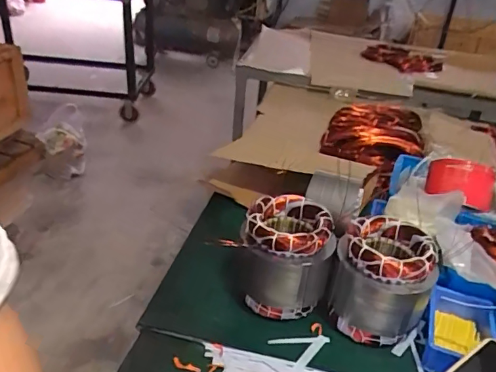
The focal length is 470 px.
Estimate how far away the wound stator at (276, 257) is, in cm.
77.2
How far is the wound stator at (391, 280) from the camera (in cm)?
74.0
